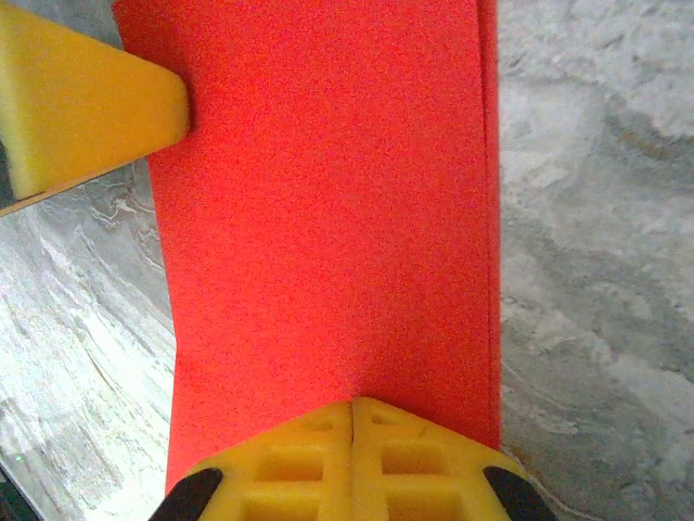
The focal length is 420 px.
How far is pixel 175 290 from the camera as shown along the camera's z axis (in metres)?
0.13

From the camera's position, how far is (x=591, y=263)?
60 mm

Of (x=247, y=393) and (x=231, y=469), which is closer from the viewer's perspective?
(x=231, y=469)

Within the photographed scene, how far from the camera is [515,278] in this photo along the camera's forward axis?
0.221ft

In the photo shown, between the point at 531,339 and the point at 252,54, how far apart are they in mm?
77

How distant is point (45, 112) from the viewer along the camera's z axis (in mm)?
78

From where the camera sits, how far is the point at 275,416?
0.11 m

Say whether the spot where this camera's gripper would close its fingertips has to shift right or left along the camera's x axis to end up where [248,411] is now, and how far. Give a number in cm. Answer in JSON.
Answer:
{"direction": "left", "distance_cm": 2.9}

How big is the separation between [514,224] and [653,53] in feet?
0.09

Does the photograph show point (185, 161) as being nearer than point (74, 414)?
Yes

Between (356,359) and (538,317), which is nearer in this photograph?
(538,317)

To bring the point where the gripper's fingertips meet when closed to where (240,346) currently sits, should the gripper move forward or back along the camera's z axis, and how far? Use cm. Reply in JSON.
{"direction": "forward", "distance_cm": 2.1}

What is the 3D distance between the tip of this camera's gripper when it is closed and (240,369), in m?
0.04

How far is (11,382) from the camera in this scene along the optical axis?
28.0 centimetres

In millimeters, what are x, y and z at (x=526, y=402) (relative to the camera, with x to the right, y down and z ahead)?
(30, 24, 71)

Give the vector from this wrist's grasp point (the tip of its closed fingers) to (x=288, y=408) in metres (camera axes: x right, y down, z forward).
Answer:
(-0.016, 0.002, 0.015)

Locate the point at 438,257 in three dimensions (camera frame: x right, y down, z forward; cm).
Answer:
(1.6, -0.1, 7.4)

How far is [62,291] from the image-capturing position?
18.5 centimetres

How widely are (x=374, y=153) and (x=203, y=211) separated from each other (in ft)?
0.18

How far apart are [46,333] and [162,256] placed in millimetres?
134

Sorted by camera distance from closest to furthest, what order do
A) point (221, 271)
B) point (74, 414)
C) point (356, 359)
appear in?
point (356, 359)
point (221, 271)
point (74, 414)

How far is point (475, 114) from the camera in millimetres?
65

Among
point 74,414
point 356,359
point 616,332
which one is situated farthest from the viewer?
point 74,414

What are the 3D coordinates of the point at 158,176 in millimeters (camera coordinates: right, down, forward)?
(-53, -24, 117)

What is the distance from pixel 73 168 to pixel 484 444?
0.314ft

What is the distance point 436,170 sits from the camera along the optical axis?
7.0cm

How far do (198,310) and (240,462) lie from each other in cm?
6.4
